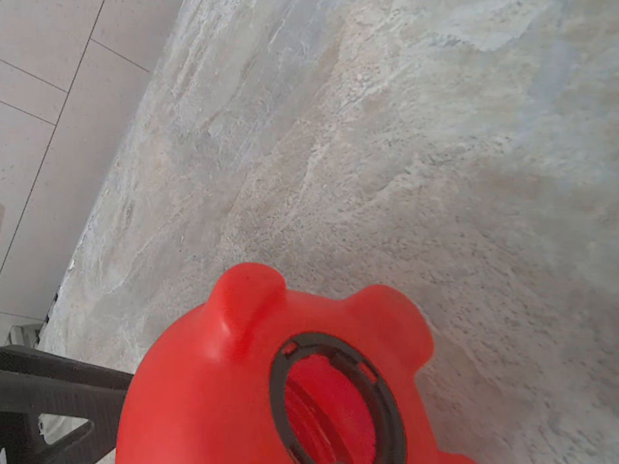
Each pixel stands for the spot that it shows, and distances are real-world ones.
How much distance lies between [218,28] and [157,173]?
0.403 ft

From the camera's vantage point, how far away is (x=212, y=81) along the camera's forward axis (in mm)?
347

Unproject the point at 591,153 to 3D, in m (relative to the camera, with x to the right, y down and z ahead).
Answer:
(0.091, -0.025, 0.176)

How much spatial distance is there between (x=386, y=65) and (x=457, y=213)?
8.4cm

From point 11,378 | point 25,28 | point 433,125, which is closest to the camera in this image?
point 11,378

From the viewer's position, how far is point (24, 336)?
20.76 inches

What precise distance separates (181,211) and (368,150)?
0.16 meters

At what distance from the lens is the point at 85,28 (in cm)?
45.8

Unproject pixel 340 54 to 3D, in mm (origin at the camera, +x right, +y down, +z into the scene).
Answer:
(15, -93, 262)

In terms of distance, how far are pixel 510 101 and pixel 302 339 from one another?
131mm

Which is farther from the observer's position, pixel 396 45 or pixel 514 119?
pixel 396 45

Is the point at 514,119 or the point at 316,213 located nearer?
the point at 514,119

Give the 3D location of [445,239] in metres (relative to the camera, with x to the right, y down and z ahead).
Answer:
(0.052, 0.003, 0.199)

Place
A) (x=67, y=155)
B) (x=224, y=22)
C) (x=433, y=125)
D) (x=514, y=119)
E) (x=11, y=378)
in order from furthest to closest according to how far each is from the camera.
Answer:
(x=67, y=155) → (x=224, y=22) → (x=433, y=125) → (x=514, y=119) → (x=11, y=378)

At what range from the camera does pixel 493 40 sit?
0.21 metres

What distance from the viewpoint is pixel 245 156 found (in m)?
0.30

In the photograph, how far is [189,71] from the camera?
37.6 cm

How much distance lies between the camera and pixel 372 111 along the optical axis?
0.781ft

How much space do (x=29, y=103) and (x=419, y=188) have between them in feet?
1.47

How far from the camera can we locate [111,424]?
17.8 centimetres

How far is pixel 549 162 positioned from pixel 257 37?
0.698 ft

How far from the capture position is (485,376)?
0.584 feet
